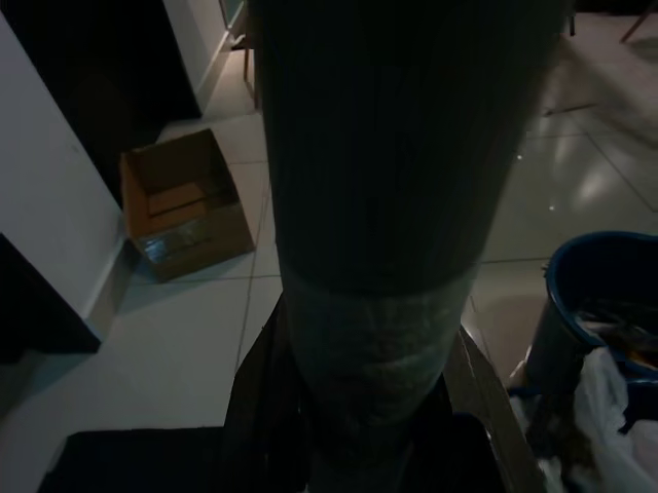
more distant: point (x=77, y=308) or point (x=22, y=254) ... point (x=77, y=308)
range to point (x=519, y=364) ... 34.3in
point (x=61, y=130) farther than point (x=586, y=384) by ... 17.2in
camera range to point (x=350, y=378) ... 2.4in
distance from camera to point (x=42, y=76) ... 35.5in
